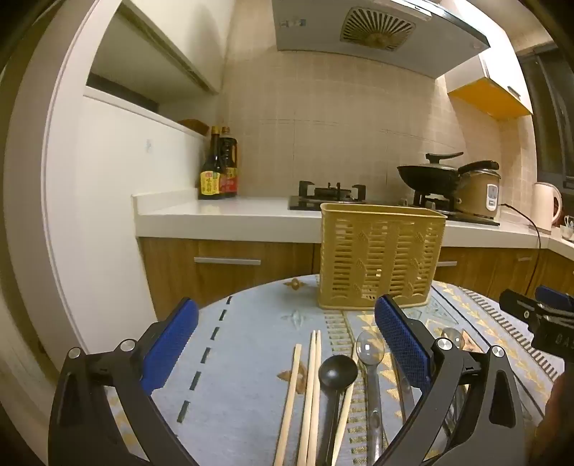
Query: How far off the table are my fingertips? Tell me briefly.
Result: The fingertips are 116 mm off the table.
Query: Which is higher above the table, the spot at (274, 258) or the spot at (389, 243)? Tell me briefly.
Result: The one that's higher is the spot at (389, 243).
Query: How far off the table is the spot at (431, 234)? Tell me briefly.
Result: The spot at (431, 234) is 119 mm above the table.
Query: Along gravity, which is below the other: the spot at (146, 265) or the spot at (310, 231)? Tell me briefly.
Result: Of the spot at (146, 265) and the spot at (310, 231), the spot at (146, 265) is lower.
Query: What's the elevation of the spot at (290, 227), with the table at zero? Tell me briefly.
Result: Measured up from the table, the spot at (290, 227) is at 91 mm.
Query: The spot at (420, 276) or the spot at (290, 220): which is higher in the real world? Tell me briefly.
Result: The one that's higher is the spot at (290, 220).
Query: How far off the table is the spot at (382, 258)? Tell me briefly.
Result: Measured up from the table, the spot at (382, 258) is at 82 mm.
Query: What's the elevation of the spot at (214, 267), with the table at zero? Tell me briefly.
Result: Measured up from the table, the spot at (214, 267) is at 0 mm.
